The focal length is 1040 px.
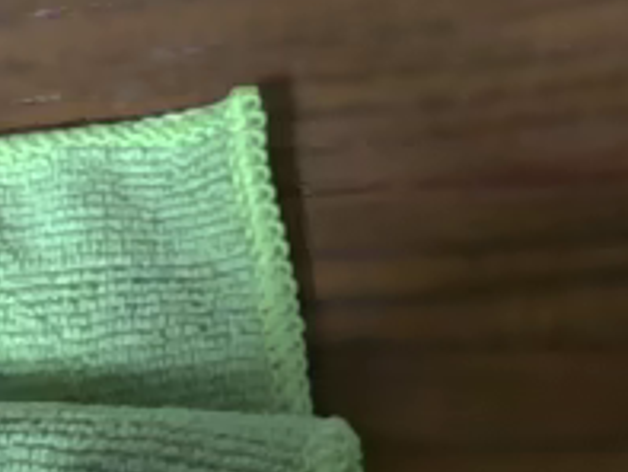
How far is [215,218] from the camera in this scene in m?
0.140

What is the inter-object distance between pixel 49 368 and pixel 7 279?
15 millimetres

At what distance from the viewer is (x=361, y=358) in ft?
0.435

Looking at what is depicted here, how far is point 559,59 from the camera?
0.449 ft

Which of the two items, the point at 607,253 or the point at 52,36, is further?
the point at 52,36

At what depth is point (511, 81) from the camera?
0.451 feet

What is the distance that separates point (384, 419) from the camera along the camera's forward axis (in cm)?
13.0

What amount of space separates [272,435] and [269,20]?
0.197 feet

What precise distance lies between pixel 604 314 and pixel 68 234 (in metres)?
0.072

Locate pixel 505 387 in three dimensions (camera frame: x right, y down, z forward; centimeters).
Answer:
(2.3, 1.9, 12.8)

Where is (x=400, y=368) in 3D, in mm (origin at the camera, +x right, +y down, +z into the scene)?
(11, 17, 131)

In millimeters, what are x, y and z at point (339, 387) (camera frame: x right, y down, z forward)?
(3, 20, 132)

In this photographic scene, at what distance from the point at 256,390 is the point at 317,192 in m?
0.028

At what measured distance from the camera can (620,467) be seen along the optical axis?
0.403ft

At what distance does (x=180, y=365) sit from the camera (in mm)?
136

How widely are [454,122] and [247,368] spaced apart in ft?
0.137

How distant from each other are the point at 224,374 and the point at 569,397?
0.142 feet

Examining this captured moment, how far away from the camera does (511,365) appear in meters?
0.128

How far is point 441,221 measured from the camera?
0.135 m
